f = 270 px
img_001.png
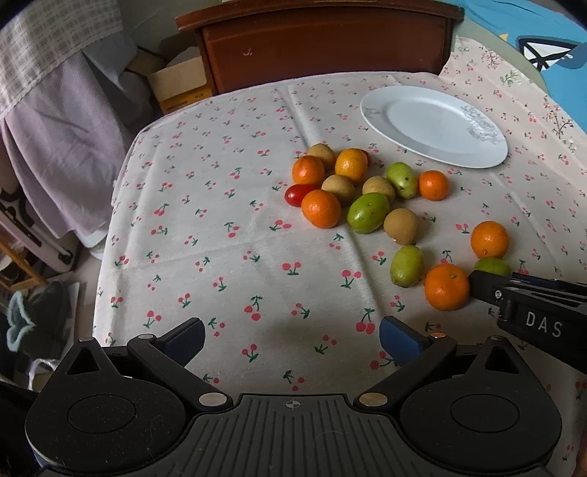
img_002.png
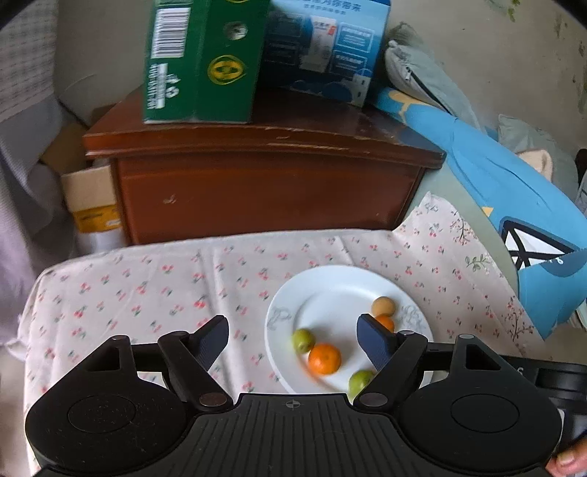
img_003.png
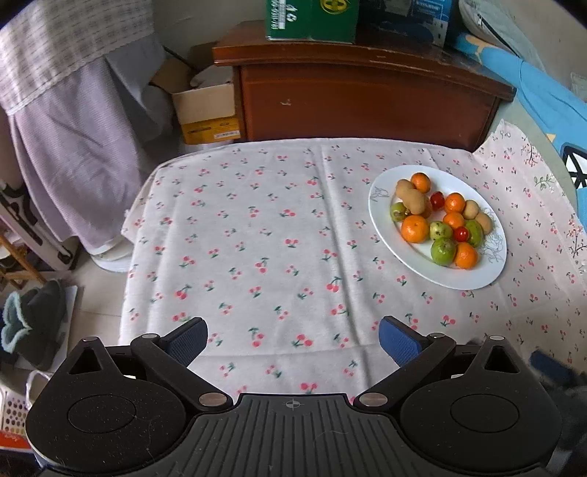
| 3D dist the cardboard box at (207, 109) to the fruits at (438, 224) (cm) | 45.5 |
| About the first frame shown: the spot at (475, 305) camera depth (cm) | 16.5 |
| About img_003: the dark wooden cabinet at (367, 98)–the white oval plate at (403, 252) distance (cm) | 24.3 |
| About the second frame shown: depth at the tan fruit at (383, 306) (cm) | 31.8 |
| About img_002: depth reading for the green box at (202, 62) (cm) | 20.0 |
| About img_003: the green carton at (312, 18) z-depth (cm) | 24.4 |
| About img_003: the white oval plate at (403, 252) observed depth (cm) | 27.9 |
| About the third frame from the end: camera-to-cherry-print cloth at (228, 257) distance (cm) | 21.3 |
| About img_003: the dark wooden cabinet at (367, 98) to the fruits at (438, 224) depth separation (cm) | 7.7 |
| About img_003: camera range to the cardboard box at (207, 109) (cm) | 46.4 |
